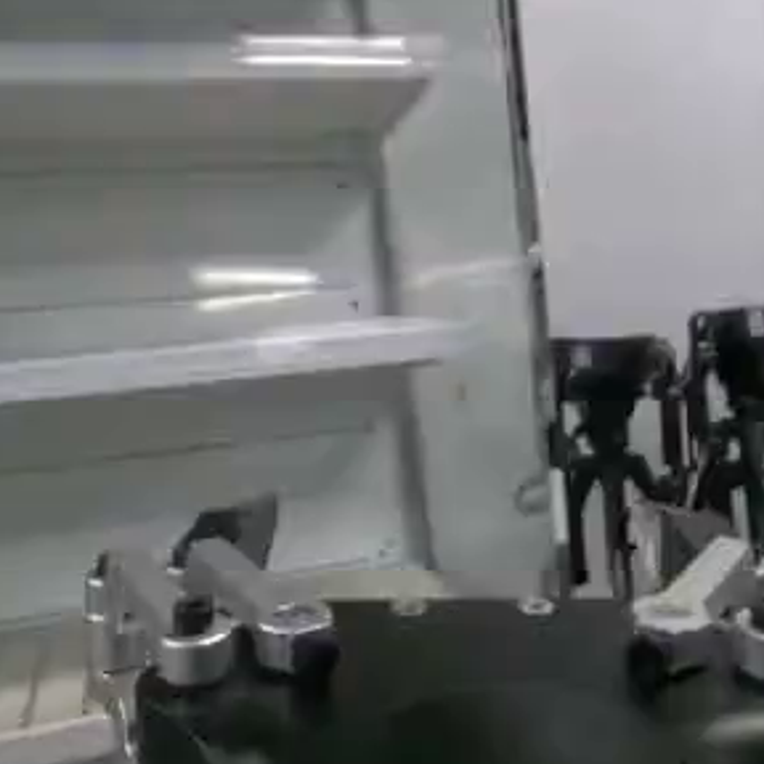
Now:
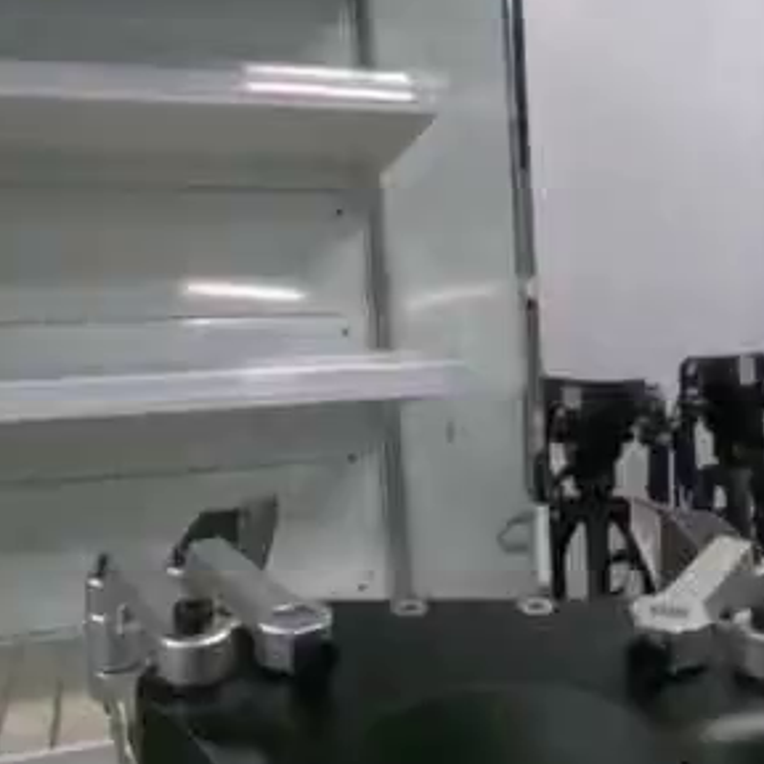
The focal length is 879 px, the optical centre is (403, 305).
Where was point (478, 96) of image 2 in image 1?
[474, 58]
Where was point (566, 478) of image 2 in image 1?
[580, 436]
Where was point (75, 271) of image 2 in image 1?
[83, 256]
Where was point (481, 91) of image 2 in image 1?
[476, 53]
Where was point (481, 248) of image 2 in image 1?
[484, 213]
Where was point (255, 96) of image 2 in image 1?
[251, 70]
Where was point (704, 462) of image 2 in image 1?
[717, 416]
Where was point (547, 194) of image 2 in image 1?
[550, 158]
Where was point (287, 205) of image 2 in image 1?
[290, 180]
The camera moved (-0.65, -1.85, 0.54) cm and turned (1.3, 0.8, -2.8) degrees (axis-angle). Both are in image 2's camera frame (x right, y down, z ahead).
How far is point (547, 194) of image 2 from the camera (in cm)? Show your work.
Match in image 1: (550, 158)
Lens distortion: small
Without the rotation = (550, 158) rotated by (-1.3, -0.8, 2.8) degrees = (543, 186)
Parallax in y = 186 − 194 = -8 px, too small to triangulate
Estimated depth ≈ 175.5 cm
